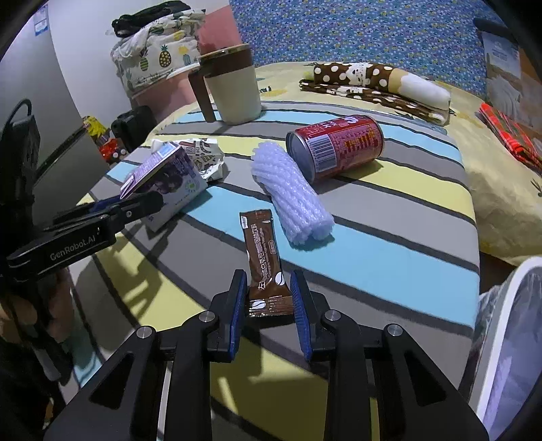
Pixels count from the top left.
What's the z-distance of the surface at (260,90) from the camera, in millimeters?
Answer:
703
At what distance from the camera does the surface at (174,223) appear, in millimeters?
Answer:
190
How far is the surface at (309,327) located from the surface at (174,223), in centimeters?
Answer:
16
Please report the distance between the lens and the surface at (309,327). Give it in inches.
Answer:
3
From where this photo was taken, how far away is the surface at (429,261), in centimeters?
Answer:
11
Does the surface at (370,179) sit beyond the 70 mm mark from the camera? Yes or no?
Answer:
yes
